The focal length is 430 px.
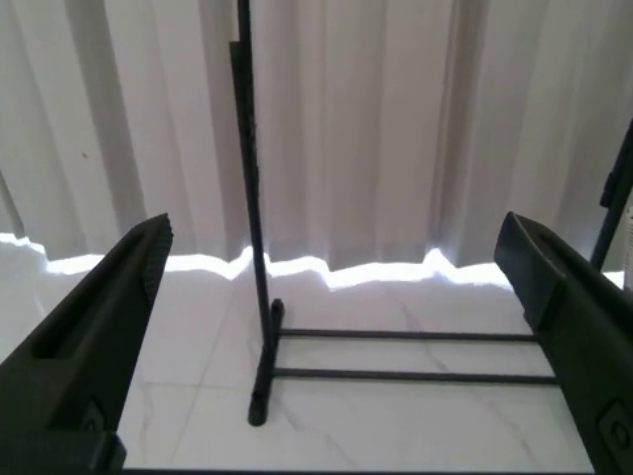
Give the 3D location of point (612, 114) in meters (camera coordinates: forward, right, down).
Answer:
(1.192, 0.796, -0.333)

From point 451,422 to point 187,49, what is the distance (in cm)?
114.4

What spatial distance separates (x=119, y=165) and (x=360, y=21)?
0.86 metres

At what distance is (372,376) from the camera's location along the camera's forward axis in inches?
41.42

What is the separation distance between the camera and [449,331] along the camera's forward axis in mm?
1203

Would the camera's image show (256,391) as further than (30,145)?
No

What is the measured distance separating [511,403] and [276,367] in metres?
0.56

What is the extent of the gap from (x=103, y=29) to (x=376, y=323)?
1.12 meters

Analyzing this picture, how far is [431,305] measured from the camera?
128.9 centimetres

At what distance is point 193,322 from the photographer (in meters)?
1.21

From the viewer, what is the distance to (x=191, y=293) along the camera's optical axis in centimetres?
131.1

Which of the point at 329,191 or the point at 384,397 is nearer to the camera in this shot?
the point at 384,397

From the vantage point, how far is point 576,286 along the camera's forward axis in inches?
7.00

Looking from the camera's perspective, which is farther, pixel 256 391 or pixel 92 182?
pixel 92 182

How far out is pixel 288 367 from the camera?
3.573ft

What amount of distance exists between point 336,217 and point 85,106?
838 millimetres

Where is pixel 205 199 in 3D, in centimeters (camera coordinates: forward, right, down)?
(138.8, -36.8, -12.2)

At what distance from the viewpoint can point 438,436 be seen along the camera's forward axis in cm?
92.1

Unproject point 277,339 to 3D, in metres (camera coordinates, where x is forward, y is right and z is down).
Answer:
(1.149, -0.109, 0.274)

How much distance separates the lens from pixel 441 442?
0.91 m

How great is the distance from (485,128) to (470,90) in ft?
0.40
